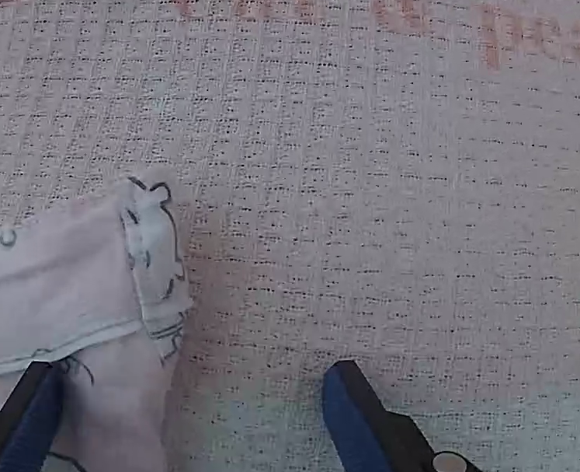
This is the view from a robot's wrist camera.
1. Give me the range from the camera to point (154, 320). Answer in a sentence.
Along the camera's viewing axis, point (154, 320) is 108 mm out.
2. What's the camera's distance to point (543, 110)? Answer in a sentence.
The estimated depth of point (543, 110) from the camera is 137 mm.
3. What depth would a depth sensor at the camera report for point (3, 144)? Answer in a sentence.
Relative to the camera, point (3, 144) sits at a depth of 138 mm.
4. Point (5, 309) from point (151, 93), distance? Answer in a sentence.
The segment joining point (5, 309) and point (151, 93) has a length of 79 mm.
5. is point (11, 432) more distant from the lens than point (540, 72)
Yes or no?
No.
